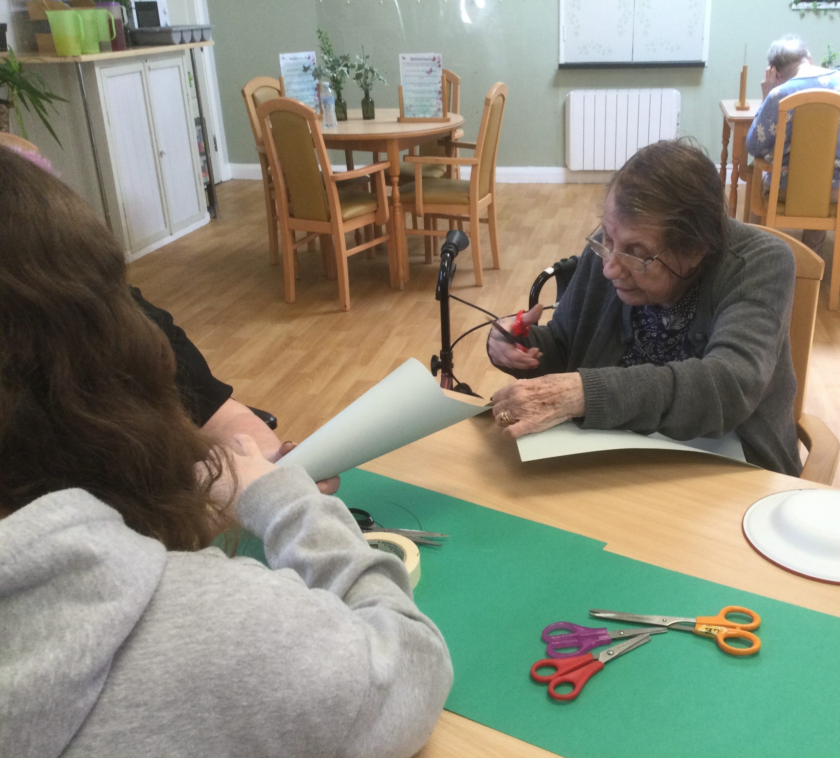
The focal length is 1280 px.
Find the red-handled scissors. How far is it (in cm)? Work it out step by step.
Pixel: (579, 668)
Endpoints: (540, 683), (649, 639)
Apparent size = √((649 − 540)² + (683 − 639)²) = 118 px
Real size ≈ 11.1 cm
Distance = focal length × real size ÷ apparent size = 1280 × 11.1 ÷ 118 = 120.4 cm
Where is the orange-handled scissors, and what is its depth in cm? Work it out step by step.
Pixel: (703, 627)
Endpoints: (589, 612), (760, 640)
Apparent size = √((760 − 589)² + (640 − 612)²) = 173 px
Real size ≈ 16.8 cm
Distance = focal length × real size ÷ apparent size = 1280 × 16.8 ÷ 173 = 124.3 cm
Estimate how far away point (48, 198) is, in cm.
99.9
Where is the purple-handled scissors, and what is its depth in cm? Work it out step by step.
Pixel: (585, 638)
Endpoints: (543, 641), (662, 629)
Apparent size = √((662 − 543)² + (641 − 629)²) = 120 px
Real size ≈ 11.5 cm
Distance = focal length × real size ÷ apparent size = 1280 × 11.5 ÷ 120 = 122.7 cm
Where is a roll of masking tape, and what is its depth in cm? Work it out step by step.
Pixel: (398, 550)
Endpoints: (365, 532), (419, 570)
Apparent size = √((419 − 365)² + (570 − 532)²) = 66 px
Real size ≈ 6.9 cm
Distance = focal length × real size ÷ apparent size = 1280 × 6.9 ÷ 66 = 133.8 cm
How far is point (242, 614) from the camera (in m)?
0.964
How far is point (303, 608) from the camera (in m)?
0.989
